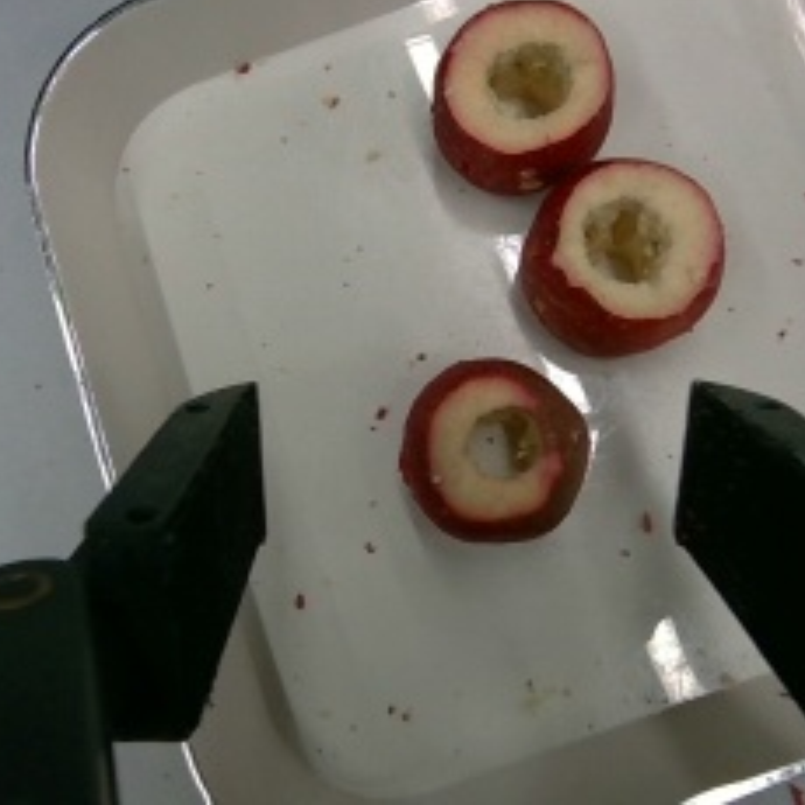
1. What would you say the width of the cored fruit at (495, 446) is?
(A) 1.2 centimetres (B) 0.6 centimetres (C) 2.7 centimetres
C
